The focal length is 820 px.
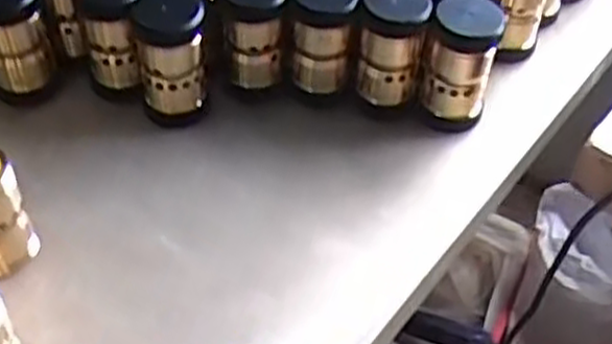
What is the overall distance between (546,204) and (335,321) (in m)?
0.696

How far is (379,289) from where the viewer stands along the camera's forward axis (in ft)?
1.571

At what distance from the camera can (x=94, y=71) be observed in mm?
559

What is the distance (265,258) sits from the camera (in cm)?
48.7

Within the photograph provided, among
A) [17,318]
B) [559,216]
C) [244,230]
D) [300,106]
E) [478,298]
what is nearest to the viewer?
[17,318]

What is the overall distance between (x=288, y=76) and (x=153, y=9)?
10.3cm

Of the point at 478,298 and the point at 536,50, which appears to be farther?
the point at 478,298

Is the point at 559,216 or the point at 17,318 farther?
the point at 559,216

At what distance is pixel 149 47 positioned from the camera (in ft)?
1.645

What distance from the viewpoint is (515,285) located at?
1112mm

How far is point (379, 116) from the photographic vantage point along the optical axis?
55.3 centimetres

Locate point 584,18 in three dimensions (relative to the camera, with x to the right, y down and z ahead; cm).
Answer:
(21.5, -11.9, 63.2)

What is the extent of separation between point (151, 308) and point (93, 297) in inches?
1.35

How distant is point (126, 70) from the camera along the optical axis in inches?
21.58

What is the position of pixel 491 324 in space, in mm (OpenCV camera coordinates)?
(257, 211, 1141)

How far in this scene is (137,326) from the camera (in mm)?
456

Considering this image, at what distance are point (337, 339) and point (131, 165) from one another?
17.8cm

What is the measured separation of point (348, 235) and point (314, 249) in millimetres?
22

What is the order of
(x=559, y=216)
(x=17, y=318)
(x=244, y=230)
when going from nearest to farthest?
(x=17, y=318) < (x=244, y=230) < (x=559, y=216)

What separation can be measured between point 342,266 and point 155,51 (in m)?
0.173

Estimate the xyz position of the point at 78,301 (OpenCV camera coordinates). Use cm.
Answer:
(-12.8, 7.3, 46.5)

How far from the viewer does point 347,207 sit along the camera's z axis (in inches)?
19.92
